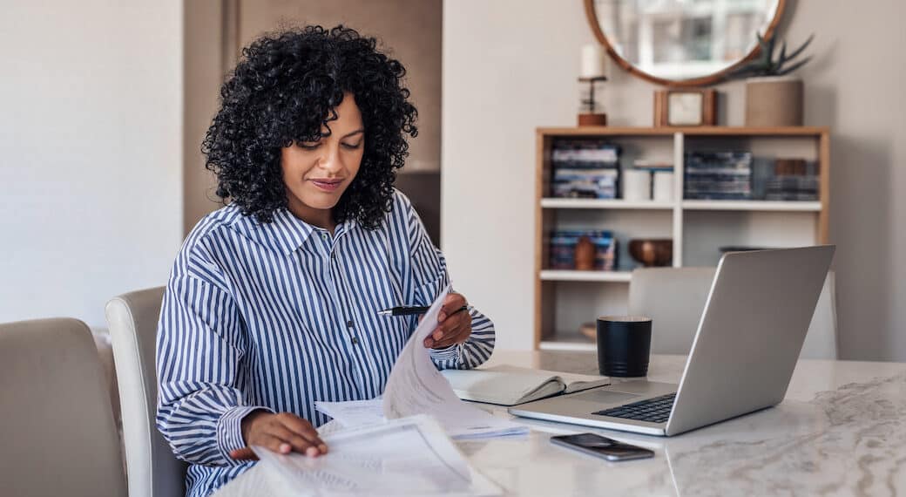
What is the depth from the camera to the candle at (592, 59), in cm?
318.2
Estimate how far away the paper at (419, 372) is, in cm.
111.7
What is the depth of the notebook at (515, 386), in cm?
134.0
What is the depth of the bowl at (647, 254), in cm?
316.0
